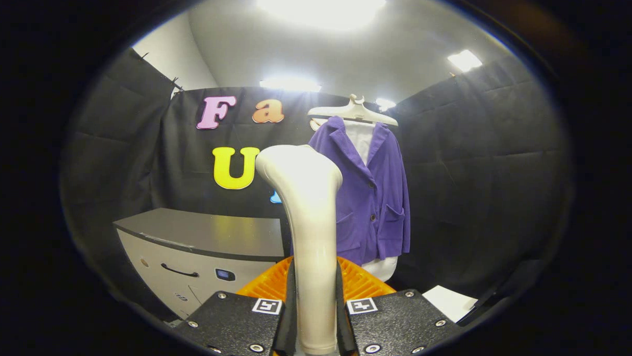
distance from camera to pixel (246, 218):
20.8 in
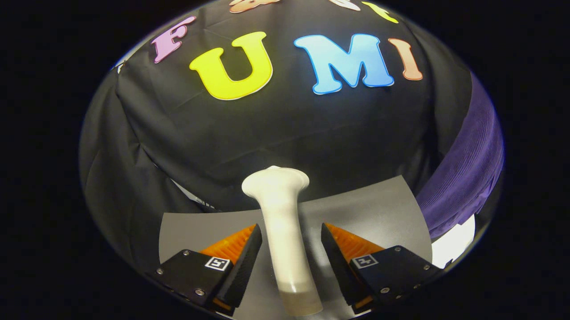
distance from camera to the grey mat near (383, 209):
6.8 in
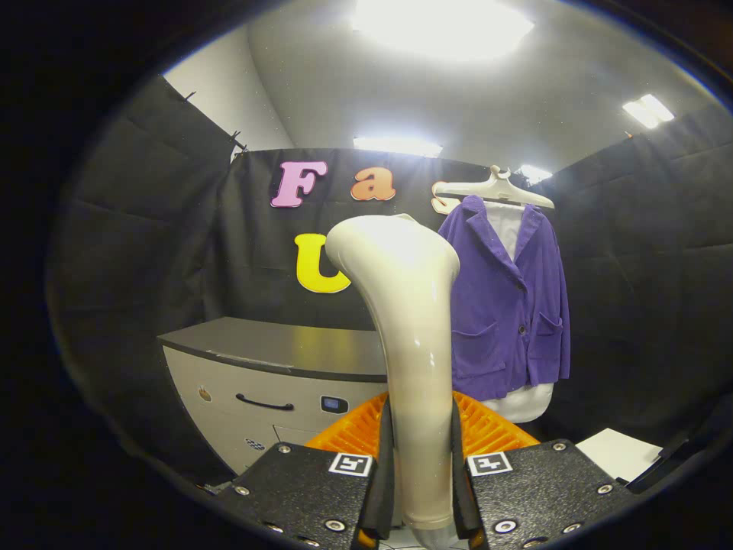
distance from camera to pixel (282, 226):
44.2 in
